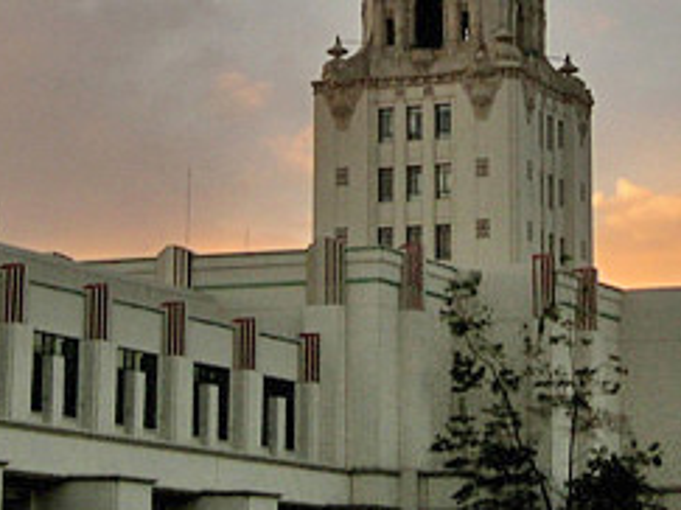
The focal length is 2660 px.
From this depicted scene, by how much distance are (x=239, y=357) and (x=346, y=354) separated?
541 cm

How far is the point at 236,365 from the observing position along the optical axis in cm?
7271

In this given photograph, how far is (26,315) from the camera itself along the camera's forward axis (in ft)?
209

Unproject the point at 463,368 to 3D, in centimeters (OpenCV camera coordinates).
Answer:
(336, 310, 7294)

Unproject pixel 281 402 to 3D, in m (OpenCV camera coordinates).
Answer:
(-1.67, 4.17, 75.34)

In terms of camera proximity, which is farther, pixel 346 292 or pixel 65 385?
pixel 346 292

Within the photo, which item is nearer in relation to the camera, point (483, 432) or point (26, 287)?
point (26, 287)

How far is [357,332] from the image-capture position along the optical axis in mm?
77218

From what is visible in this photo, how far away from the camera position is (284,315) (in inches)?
3057

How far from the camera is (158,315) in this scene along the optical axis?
69.8m

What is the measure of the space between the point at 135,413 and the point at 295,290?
37.2 ft

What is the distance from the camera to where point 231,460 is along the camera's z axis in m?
71.9

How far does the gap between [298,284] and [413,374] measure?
4.29 m

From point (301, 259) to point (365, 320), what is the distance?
8.99 feet

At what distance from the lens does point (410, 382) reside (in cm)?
7749

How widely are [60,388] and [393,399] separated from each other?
1520 centimetres

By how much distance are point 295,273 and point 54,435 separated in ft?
50.3

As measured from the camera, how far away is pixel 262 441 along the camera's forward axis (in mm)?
74684

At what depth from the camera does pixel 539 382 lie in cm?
7419

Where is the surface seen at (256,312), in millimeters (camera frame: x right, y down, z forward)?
(-2459, 1681, 77675)
